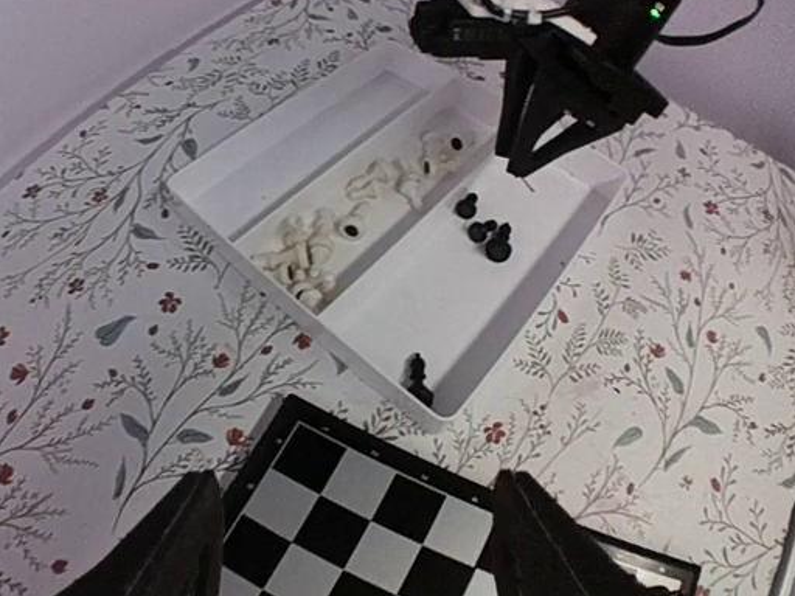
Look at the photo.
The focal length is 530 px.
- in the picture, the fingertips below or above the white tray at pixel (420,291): below
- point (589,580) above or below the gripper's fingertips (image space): below
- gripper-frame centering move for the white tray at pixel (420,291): 4.3 cm to the right; 10.8 cm down
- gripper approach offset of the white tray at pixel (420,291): 24.8 cm
